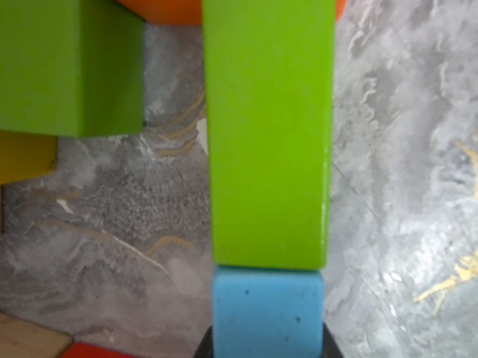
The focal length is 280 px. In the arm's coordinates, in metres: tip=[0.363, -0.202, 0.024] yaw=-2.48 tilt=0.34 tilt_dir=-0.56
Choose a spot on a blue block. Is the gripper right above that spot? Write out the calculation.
Blue block: at (265, 310)
Spot straight below the gripper: (266, 334)
Error right in the image ≈ 0.003 m
Error up in the image ≈ 0.022 m
Image right, in the arm's axes = (cos(yaw), sin(yaw)) = (cos(-2.48), sin(-2.48)) = (-0.789, -0.614)
Image up, in the arm's axes = (-sin(yaw), cos(yaw)) = (0.614, -0.789)
Move = error right × image right + error up × image up = 0.003 × (-0.789, -0.614) + 0.022 × (0.614, -0.789) = (0.011, -0.019) m
Target = tip + move = (0.363, -0.202) + (0.011, -0.019) = (0.374, -0.221) m
Length of the move = √(0.011² + (-0.019)²) = 0.022 m
Lined up (within 0.02 m)? 0.022 ≥ 0.02, so no
